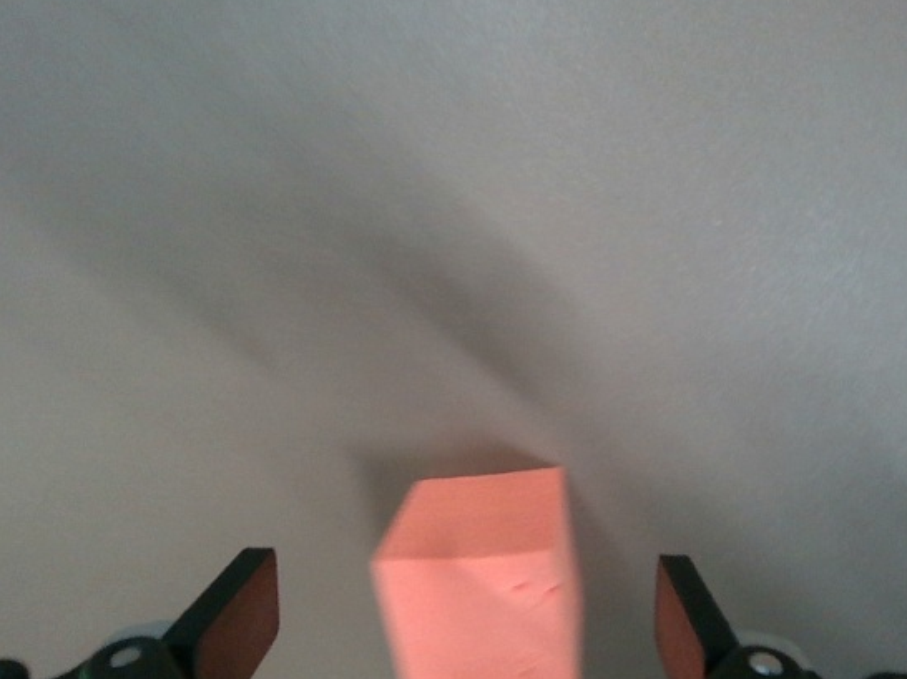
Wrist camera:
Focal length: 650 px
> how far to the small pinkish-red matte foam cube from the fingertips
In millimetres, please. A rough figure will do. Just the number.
39
